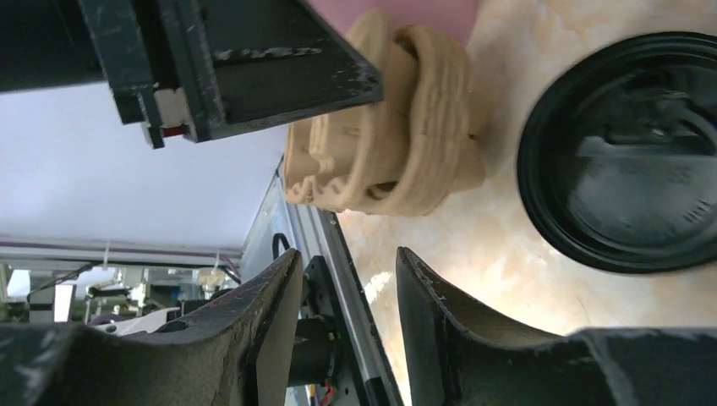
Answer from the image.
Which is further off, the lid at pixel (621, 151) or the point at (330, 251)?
Probably the point at (330, 251).

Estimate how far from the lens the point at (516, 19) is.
The point at (516, 19) sits about 23.4 centimetres away.

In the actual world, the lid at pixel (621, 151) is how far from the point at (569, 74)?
Just about 4.1 centimetres.

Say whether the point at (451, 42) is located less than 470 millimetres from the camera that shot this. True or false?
True.

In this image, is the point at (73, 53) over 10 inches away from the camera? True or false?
False.

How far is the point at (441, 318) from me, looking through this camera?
About 8.1 centimetres from the camera.

